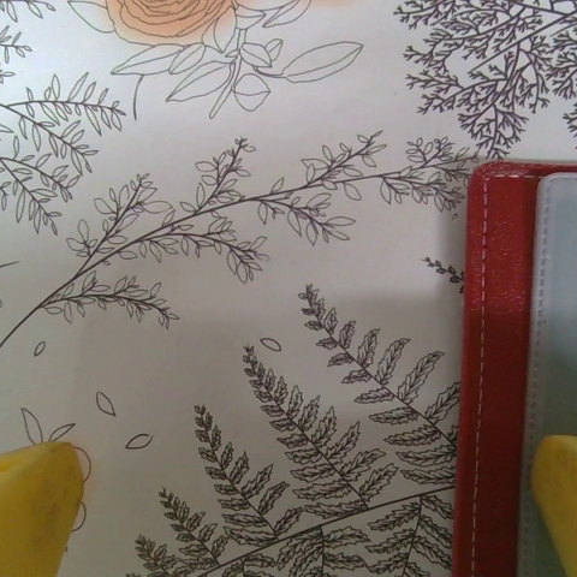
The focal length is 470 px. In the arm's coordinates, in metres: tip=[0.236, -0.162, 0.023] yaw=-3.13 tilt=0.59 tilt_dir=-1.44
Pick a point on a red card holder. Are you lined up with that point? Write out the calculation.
Red card holder: at (503, 186)
Where the gripper would land: (315, 448)
Offset right in the picture ≈ 0.042 m
Offset up in the picture ≈ 0.057 m
Picture right, in the arm's axes = (cos(yaw), sin(yaw)) = (cos(-3.13), sin(-3.13)) = (-1.000, -0.012)
Picture up, in the arm's axes = (-sin(yaw), cos(yaw)) = (0.012, -1.000)
Move = offset right * picture right + offset up * picture up = 0.042 * (-1.000, -0.012) + 0.057 * (0.012, -1.000) = (-0.041, -0.058) m
Goal = tip + move = (0.236, -0.162) + (-0.041, -0.058) = (0.195, -0.220) m
Length of the move = sqrt((-0.041)^2 + (-0.058)^2) = 0.071 m
Lined up (within 0.02 m)? 0.071 >= 0.02, so no
